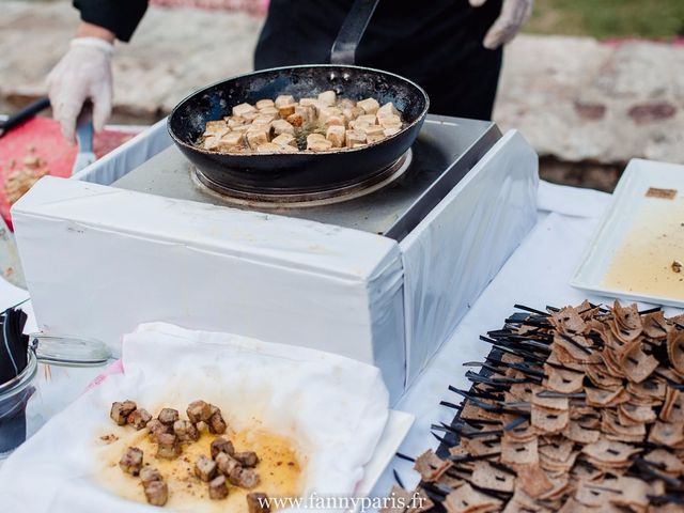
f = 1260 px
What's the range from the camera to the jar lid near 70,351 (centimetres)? The jar lid near 70,351 lies at roughly 132.8 centimetres from the camera.
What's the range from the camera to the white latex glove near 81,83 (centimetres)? The white latex glove near 81,83 lies at roughly 171.8 centimetres from the camera.
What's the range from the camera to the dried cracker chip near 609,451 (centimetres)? The dried cracker chip near 609,451 lies at roughly 115.1 centimetres from the camera.
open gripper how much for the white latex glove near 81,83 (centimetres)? Width-wise, the white latex glove near 81,83 comes in at 9.0 centimetres.
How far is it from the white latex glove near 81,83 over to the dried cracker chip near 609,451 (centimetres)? Measured in 3D, the distance from the white latex glove near 81,83 to the dried cracker chip near 609,451 is 92.5 centimetres.
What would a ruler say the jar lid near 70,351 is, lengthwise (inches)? The longest measurement of the jar lid near 70,351 is around 3.3 inches.
